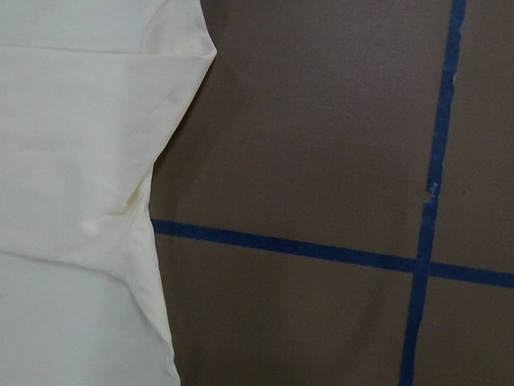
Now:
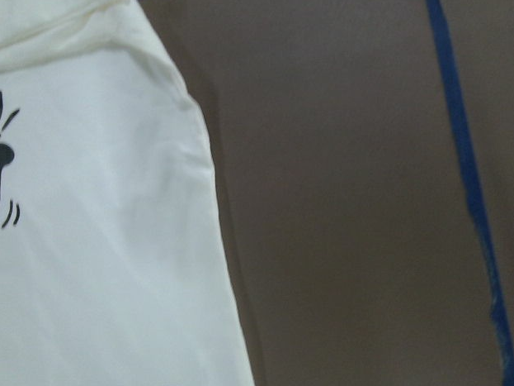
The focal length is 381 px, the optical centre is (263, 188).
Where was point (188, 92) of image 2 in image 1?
[170, 347]
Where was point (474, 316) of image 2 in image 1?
out of view
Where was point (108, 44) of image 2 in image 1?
[106, 271]
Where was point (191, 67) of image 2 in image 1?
[181, 323]
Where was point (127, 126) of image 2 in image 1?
[101, 359]
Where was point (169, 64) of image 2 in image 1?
[161, 314]
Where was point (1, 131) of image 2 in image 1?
out of view
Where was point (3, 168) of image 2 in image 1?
out of view
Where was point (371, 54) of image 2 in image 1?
[345, 374]
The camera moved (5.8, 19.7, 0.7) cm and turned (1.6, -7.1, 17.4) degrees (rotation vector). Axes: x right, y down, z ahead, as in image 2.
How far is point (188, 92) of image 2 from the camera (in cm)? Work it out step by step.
Match in image 1: (170, 347)
Lens distortion: small
Without the rotation = (170, 347) rotated by (-1.6, 7.1, -17.4) degrees = (270, 371)
Shift in y = 371 − 92 = 279 px
Pixels from centre = 371 − 188 = 183 px
Depth = (focal length × move down − pixels from centre × move ahead) ÷ shift = (381 × 19.7 − 183 × 0.7) ÷ 279 = (7505.7 − 128.1) ÷ 279 = 7377.6 ÷ 279 = 26.4 cm
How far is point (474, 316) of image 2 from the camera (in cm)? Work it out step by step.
Match in image 1: out of view, so can't triangulate
Depth ≈ 22.9 cm
